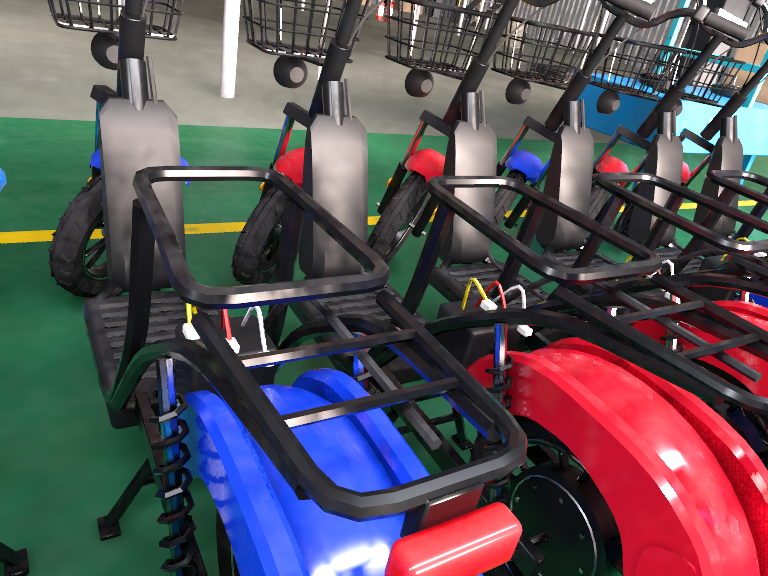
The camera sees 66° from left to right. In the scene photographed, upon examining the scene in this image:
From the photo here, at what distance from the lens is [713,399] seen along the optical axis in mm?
599

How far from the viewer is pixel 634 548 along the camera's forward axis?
0.700 meters

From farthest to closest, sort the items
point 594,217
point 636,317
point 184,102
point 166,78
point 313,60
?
point 166,78
point 184,102
point 594,217
point 313,60
point 636,317

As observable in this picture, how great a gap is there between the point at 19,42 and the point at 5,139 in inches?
93.47

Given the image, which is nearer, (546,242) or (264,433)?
(264,433)

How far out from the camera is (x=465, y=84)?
64.48 inches

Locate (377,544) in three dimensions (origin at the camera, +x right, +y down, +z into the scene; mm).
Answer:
(-6, 230, 532)

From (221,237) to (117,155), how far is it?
0.911 meters

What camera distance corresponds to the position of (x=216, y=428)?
1.930 ft

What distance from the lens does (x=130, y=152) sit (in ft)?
3.950

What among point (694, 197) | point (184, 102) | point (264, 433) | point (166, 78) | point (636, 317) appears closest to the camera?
point (264, 433)

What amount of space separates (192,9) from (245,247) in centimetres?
814.7

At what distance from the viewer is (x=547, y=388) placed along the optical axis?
79.4cm

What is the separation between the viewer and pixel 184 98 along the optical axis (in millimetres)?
3771

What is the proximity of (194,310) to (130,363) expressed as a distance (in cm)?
11.7

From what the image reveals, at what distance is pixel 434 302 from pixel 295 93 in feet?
10.244

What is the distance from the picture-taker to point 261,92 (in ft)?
14.271

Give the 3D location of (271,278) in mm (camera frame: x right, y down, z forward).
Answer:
(-353, -30, 1860)

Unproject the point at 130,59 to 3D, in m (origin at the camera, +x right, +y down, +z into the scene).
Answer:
(-0.510, -0.460, 1.193)

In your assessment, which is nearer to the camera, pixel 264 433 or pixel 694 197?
pixel 264 433

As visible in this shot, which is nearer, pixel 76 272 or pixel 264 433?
pixel 264 433

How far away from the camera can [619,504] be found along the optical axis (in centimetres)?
71.2

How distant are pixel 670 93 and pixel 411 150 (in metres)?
0.965
